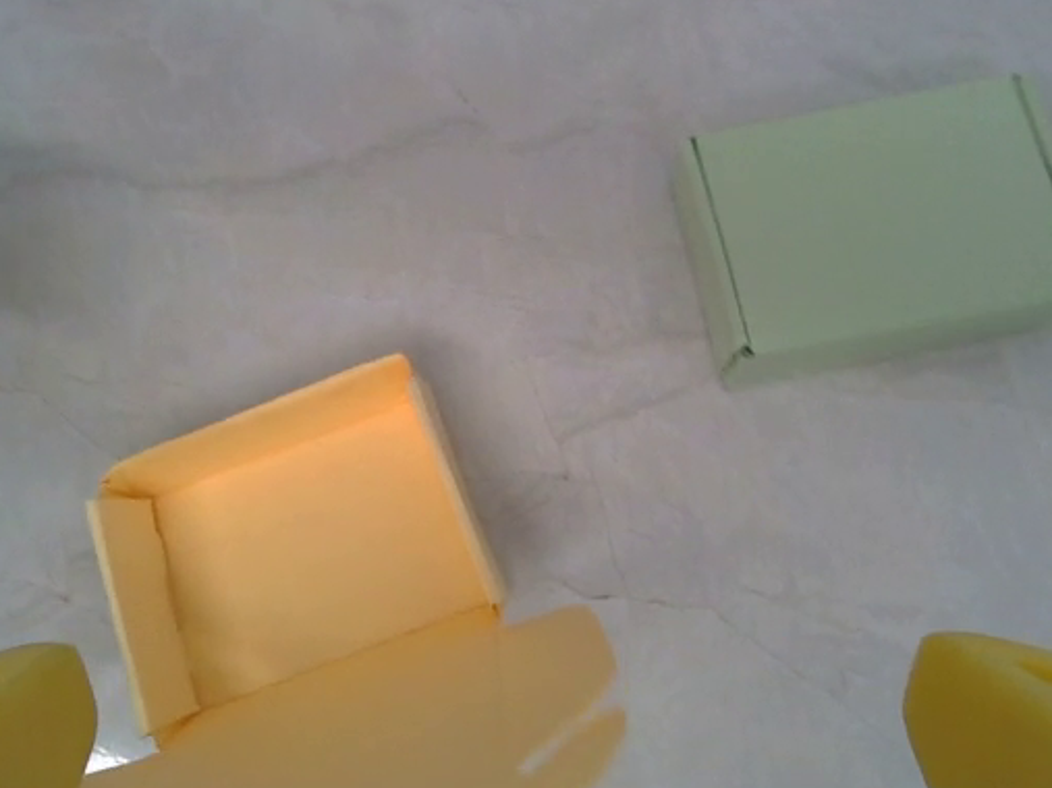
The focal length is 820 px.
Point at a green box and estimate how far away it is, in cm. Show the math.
Location: (909, 224)
Edge pixels: (862, 104), (911, 352)
Size in pixels = sqrt((911 - 862)^2 + (352 - 104)^2) = 253 px
True size ≈ 11.0 cm
Depth = focal length * true size / size in pixels = 820 * 11.0 / 253 = 35.7 cm
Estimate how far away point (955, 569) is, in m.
0.344
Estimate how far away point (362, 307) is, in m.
0.395
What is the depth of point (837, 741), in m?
0.332
